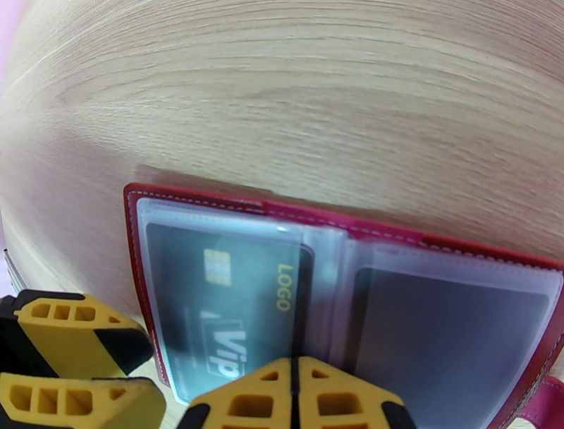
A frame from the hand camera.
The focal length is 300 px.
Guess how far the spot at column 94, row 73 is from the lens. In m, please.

~0.106 m

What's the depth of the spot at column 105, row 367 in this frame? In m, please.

~0.096 m

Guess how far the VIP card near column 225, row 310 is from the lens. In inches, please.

~3.6 in

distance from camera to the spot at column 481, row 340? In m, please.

~0.067 m

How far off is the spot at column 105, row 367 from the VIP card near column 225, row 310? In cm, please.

~6.9 cm

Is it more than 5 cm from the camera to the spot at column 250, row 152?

yes

